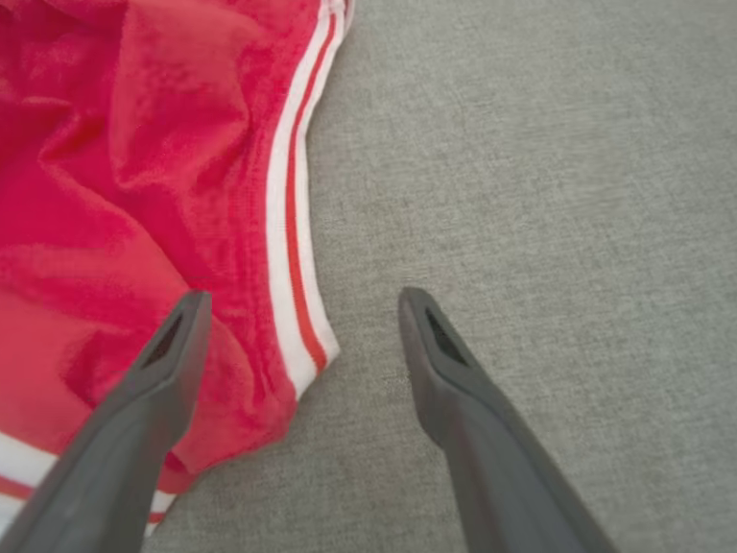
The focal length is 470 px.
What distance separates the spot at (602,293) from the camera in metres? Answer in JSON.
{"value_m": 0.146}
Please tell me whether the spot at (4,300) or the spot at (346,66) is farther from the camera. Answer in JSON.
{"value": "spot at (346,66)"}
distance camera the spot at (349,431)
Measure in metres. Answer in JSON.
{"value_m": 0.128}
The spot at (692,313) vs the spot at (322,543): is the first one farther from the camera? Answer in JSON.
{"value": true}
